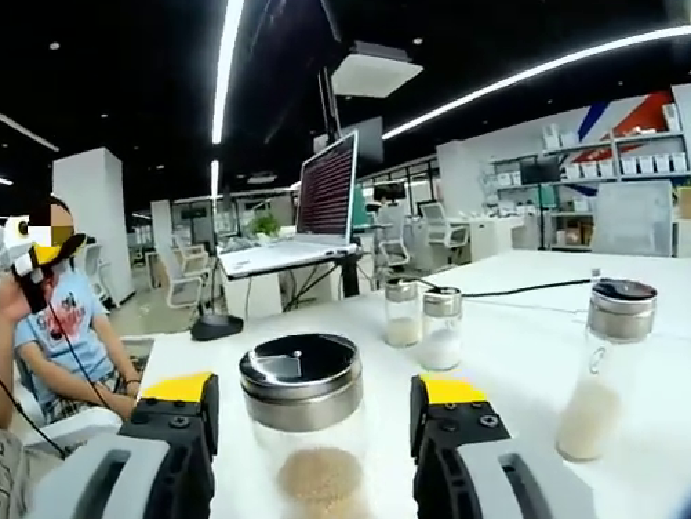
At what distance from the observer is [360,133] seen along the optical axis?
6.110 ft

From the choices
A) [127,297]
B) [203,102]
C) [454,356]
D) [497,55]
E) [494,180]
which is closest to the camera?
[454,356]

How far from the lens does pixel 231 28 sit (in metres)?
1.54

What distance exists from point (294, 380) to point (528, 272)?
2.436 feet

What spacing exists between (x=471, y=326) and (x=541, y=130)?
17.350 ft

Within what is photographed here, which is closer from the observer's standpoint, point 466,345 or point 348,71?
point 466,345

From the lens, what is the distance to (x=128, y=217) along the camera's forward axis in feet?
13.80

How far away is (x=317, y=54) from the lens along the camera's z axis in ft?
1.52

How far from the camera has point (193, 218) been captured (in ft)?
15.66

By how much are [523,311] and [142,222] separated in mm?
5698

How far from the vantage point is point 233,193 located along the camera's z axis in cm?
475.6

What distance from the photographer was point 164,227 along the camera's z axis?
4.53 m

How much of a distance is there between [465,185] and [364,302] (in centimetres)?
517.5

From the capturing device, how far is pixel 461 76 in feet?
10.57

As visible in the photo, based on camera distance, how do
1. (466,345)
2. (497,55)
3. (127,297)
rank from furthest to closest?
(127,297) > (497,55) > (466,345)

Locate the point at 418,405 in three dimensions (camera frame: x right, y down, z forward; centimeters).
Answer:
(2.7, 5.1, 9.1)

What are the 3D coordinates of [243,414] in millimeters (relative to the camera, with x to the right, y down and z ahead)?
(-98, 158, 248)

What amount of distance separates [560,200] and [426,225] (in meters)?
2.63

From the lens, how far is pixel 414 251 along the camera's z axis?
413.9cm

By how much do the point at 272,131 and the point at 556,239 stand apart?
489.9 cm

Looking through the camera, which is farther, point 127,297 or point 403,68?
point 127,297

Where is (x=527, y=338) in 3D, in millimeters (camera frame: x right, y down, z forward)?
(251, 110, 329)
